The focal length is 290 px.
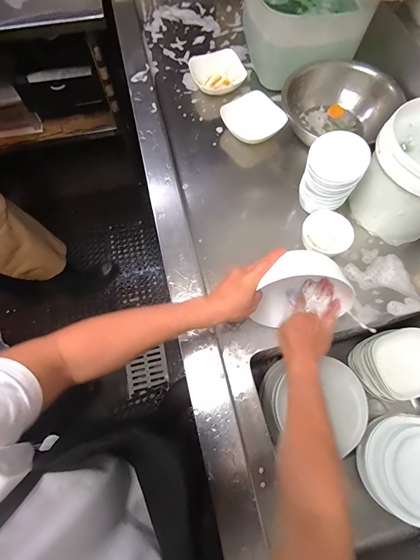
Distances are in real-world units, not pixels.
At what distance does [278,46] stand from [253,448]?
942 millimetres

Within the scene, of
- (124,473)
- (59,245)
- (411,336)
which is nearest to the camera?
(124,473)

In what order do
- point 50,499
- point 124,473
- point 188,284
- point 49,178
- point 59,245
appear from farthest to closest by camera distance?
point 49,178, point 59,245, point 188,284, point 124,473, point 50,499

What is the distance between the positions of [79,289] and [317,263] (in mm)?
1402

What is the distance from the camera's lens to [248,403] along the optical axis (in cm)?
55.3

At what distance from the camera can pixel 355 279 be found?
638 mm

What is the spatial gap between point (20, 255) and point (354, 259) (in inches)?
40.45

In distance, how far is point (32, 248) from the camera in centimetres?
102.4

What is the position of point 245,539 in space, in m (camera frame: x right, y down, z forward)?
(0.055, 0.398, 0.447)

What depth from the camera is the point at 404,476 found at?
2.301 ft

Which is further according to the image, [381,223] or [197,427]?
[381,223]

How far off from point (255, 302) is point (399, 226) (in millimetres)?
396

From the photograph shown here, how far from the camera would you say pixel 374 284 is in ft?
2.082

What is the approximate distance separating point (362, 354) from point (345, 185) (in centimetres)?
43.8

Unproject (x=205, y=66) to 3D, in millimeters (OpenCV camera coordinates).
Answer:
(-14, -632, 863)

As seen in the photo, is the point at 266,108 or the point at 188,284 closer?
the point at 188,284

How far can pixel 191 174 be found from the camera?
763mm

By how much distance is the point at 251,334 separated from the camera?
1.970 ft

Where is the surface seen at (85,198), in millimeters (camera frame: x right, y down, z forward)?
(-792, -518, 1848)

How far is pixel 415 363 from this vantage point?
0.704 metres

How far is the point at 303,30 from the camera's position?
714 millimetres

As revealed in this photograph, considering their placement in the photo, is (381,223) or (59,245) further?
(59,245)

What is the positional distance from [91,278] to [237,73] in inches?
46.80
